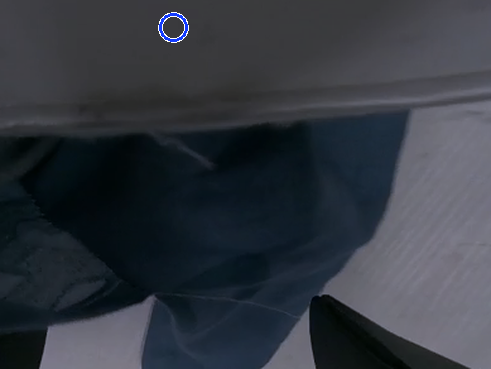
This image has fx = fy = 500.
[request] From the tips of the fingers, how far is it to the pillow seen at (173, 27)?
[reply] 3.4 inches
